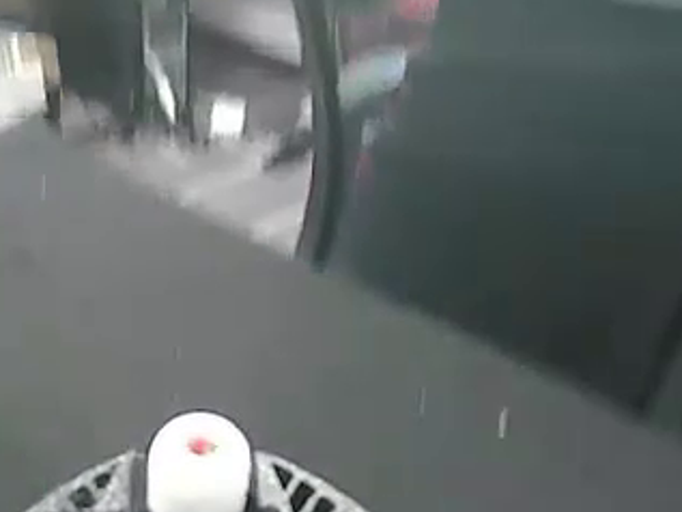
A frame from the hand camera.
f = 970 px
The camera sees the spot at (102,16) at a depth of 219.4 cm.
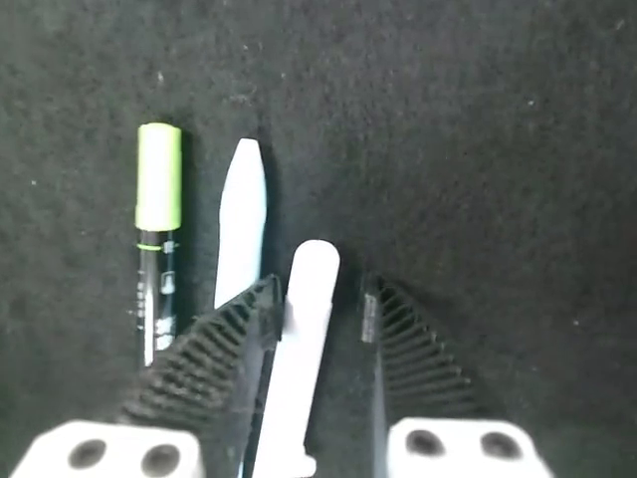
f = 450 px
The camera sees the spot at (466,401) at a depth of 8.6 cm.
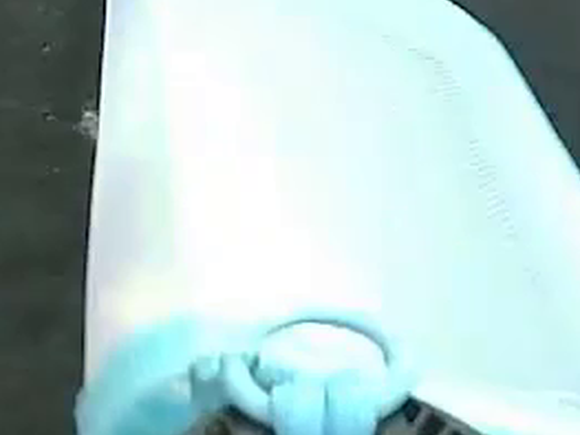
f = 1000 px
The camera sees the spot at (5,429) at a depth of 25.0 cm.
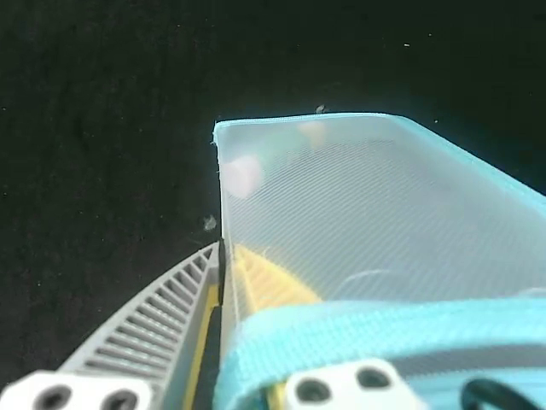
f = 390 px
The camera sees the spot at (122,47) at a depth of 27.5 cm.
